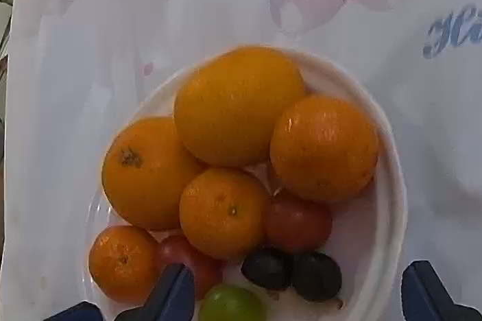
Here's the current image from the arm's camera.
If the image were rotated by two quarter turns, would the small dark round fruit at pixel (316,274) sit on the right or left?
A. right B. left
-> B
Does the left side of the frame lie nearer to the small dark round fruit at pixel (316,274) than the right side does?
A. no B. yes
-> A
